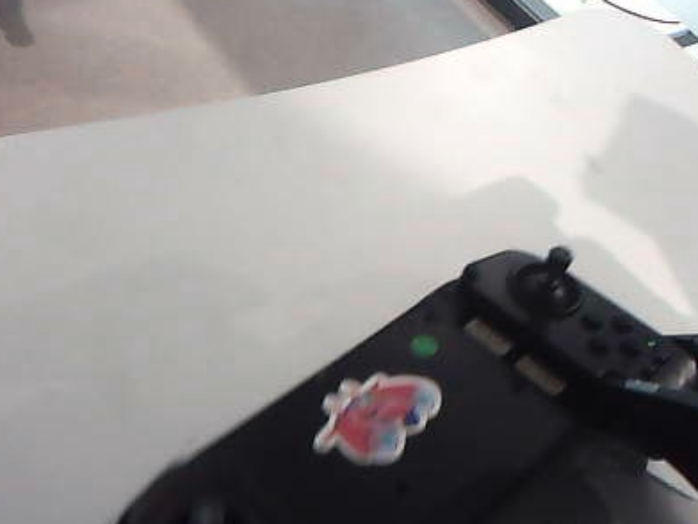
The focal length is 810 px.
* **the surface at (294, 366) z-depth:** 12.9 in
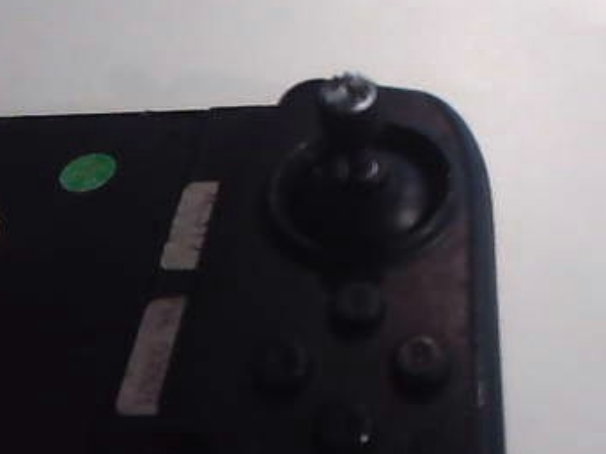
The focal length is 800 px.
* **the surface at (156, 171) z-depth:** 6.2 in
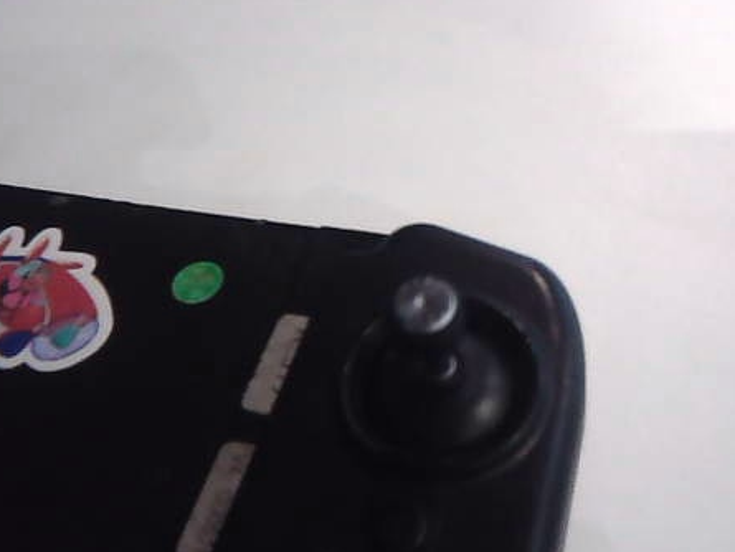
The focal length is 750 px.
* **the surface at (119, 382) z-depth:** 5.3 in
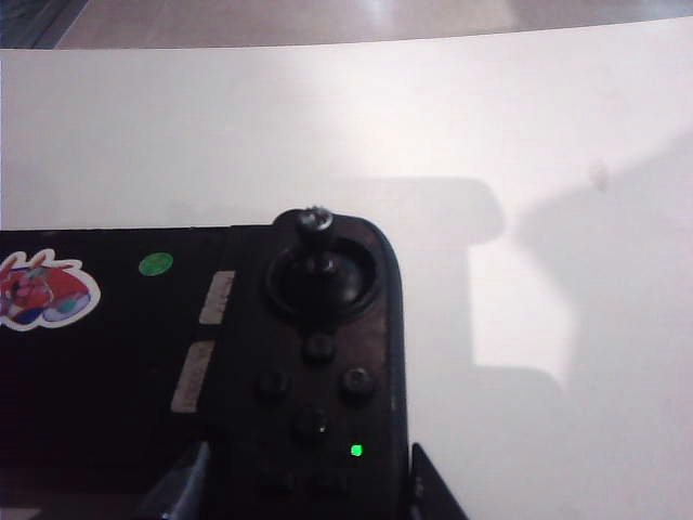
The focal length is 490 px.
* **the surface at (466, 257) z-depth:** 7.3 in
